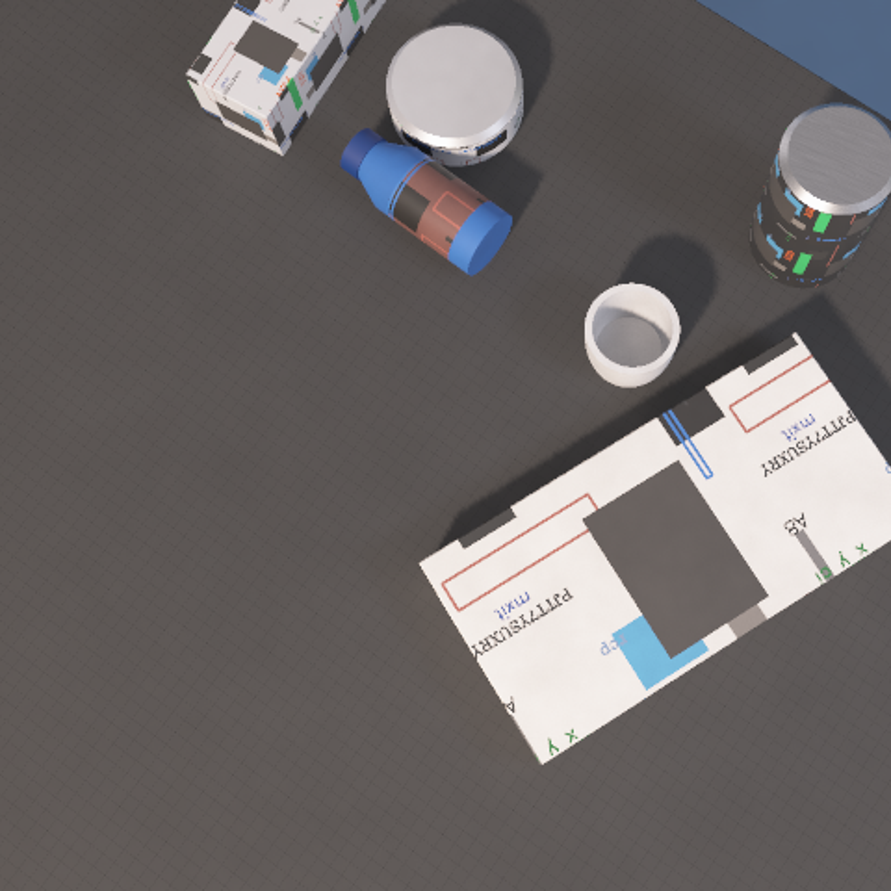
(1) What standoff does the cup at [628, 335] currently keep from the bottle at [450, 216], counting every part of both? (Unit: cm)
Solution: 7.6 centimeters
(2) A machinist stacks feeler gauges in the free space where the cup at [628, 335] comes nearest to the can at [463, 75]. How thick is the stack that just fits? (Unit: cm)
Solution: 12.5 centimeters
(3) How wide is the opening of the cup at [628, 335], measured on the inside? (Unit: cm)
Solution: 4.8 centimeters
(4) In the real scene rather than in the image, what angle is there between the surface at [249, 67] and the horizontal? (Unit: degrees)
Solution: 0 degrees
